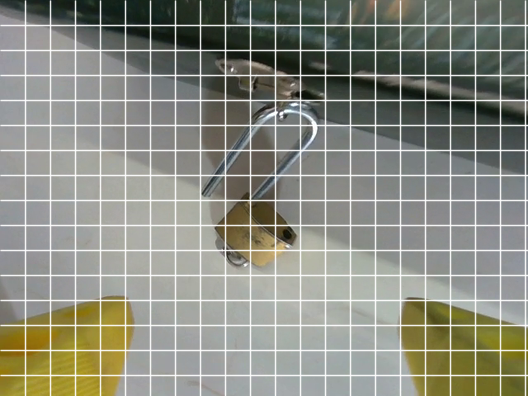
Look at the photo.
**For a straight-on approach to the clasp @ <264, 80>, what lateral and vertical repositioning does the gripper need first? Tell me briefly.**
The horizontal and vertical correction to target the clasp @ <264, 80> is 1mm left and 63mm up.

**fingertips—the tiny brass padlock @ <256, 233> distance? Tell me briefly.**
Distance from the claw tips to the tiny brass padlock @ <256, 233> is estimated at 48mm.

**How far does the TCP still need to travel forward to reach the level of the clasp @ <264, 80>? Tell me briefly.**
The axial distance from the jaws to the clasp @ <264, 80> is 14mm.

